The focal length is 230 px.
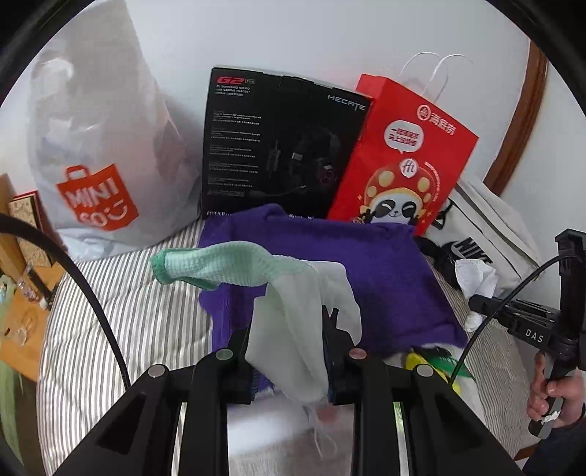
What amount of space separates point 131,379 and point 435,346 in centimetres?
40.2

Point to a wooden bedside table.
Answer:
[22,351]

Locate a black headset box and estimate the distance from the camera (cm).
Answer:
(278, 143), 27.1 cm

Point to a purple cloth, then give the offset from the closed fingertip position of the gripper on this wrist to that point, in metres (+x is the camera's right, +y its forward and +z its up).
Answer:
(385, 278), offset (0.155, 0.209, -0.005)

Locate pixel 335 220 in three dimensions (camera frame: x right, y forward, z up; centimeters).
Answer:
(7.9, 37.6, 5.8)

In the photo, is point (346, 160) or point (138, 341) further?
point (346, 160)

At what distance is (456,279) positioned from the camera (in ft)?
1.21

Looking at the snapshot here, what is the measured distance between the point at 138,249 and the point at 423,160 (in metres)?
0.47

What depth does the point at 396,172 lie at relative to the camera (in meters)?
0.32

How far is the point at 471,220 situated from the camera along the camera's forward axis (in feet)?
1.13

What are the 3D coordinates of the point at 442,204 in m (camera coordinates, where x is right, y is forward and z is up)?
(0.306, 0.367, 0.100)

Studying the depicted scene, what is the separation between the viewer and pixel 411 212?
0.37m

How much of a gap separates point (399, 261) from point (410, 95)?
0.28 meters

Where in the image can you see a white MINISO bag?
(99, 154)

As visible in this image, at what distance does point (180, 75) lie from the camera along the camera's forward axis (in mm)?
220

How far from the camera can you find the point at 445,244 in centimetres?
39.4

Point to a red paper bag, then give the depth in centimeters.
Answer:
(403,157), 29.9 centimeters

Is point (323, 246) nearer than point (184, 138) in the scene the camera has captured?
No

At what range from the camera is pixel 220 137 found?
24.9 cm

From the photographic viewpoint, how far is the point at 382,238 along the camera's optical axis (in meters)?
0.38

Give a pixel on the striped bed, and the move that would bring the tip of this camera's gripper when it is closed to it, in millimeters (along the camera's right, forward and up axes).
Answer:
(147, 330), offset (-162, 78, -52)

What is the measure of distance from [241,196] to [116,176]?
0.618 feet
